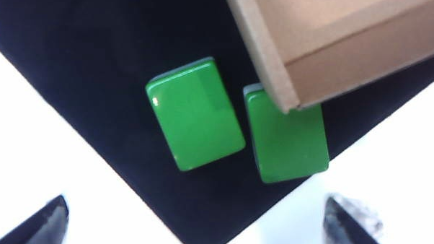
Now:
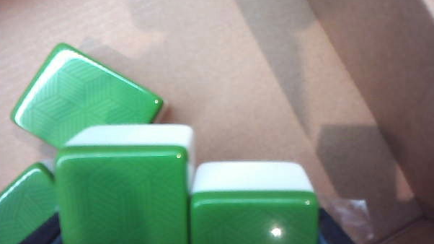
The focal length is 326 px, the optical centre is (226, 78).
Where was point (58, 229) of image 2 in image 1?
on the gripper
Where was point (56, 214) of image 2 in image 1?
on the gripper
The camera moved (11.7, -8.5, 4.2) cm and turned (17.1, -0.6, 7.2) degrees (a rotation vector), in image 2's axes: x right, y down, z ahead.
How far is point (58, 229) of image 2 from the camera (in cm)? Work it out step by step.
Same point in image 1: it moves with the camera, so can't triangulate
Depth by eye ≈ 8.0 cm
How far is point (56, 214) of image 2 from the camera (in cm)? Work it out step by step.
Same point in image 1: it moves with the camera, so can't triangulate
Depth by eye ≈ 8.3 cm
